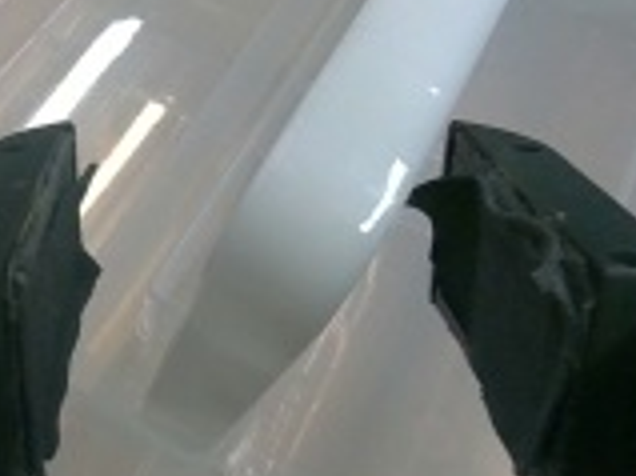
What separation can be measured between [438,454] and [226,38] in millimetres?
195

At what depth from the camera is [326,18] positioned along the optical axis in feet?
1.285

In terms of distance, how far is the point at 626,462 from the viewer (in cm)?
8.8

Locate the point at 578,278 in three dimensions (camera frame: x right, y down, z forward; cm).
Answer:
(2.4, 0.4, 8.5)

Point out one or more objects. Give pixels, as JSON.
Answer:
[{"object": "white handle", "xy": [442, 30]}]

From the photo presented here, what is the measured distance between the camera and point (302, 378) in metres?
0.304

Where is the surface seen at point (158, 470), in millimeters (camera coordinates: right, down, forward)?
(-52, 75, 279)

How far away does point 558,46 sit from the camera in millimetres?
400

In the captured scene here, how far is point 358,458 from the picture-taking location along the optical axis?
294 mm

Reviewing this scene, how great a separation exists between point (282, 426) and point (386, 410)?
0.036 meters

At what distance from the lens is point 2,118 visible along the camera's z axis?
1.103ft

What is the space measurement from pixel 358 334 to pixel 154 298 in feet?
0.243

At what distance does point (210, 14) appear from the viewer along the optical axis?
38.3cm

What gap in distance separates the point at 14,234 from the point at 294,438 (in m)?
0.222

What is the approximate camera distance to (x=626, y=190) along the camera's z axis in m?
0.367

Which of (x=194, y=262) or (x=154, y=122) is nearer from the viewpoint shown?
(x=194, y=262)
